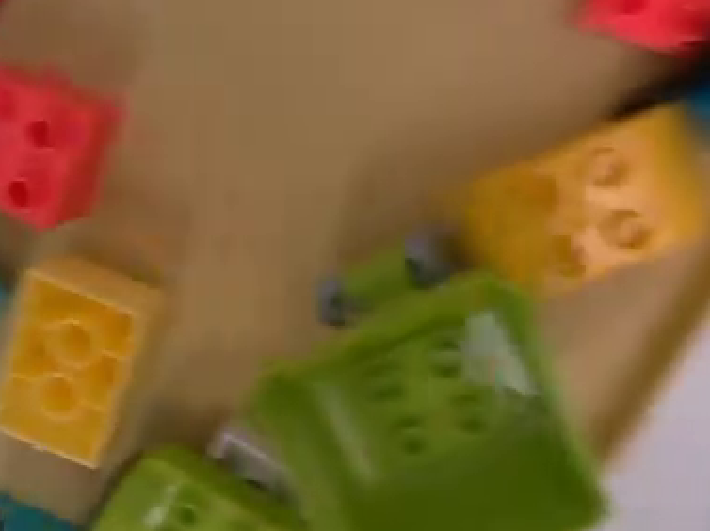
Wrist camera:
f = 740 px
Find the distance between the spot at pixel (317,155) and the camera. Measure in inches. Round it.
roughly 8 inches

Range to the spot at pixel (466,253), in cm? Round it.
roughly 19 centimetres

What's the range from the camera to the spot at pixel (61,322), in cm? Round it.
roughly 19 centimetres

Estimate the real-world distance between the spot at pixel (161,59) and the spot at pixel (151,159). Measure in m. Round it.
roughly 0.03 metres

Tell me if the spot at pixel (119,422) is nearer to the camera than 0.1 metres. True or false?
false

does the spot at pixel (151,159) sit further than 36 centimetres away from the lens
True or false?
false

